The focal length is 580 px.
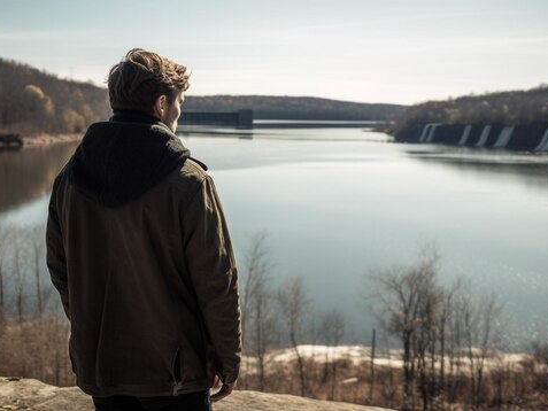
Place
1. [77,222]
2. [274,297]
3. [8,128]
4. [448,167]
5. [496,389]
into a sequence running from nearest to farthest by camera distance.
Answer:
[77,222] < [496,389] < [274,297] < [448,167] < [8,128]

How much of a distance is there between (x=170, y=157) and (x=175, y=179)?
58mm

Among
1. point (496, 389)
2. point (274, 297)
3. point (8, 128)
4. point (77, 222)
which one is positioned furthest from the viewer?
point (8, 128)

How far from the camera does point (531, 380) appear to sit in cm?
1308

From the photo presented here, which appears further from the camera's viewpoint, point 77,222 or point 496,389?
point 496,389

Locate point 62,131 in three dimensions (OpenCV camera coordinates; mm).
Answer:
(-27452, -9622, 75054)

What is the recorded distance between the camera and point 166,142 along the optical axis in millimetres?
1395

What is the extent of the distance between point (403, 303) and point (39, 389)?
13529 mm

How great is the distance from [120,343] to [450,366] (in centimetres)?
1409

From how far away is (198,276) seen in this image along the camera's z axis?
139 centimetres

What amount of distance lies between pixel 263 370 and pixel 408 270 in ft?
20.3

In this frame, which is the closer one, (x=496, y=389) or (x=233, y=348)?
(x=233, y=348)

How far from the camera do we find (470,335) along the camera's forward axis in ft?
49.9

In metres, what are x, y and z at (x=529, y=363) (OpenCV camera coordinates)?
(5.93, 3.67, 13.32)

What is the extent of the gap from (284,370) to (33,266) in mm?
9716

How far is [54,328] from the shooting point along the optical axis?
15.1 metres

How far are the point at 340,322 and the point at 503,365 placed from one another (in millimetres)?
4073

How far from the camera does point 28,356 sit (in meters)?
14.0

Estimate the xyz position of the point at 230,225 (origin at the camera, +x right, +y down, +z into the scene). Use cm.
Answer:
(-177, 82, 2336)

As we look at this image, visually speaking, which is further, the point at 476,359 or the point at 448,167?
the point at 448,167

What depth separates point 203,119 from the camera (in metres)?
68.2

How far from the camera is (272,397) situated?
2.99m

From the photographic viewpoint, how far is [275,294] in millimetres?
16094
